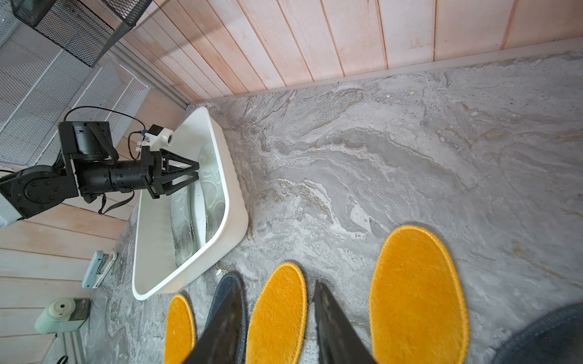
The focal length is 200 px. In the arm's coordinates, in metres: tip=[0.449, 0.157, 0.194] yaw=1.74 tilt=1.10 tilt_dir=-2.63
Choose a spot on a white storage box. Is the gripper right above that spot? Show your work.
White storage box: at (235, 201)
Going straight down, the gripper lands at: (367, 304)
Error right in the image ≈ -0.168 m
Error up in the image ≈ 0.133 m
Image right, in the arm's axes = (cos(yaw), sin(yaw)) = (cos(1.74), sin(1.74)) = (-0.168, 0.986)
Image up, in the arm's axes = (-sin(yaw), cos(yaw)) = (-0.986, -0.168)
Move = error right × image right + error up × image up = -0.168 × (-0.168, 0.986) + 0.133 × (-0.986, -0.168) = (-0.103, -0.188) m
New position = tip + move = (0.449, 0.157) + (-0.103, -0.188) = (0.346, -0.031) m
Length of the move = √((-0.103)² + (-0.188)²) = 0.214 m
Lined up (within 0.02 m)? 0.214 ≥ 0.02, so no
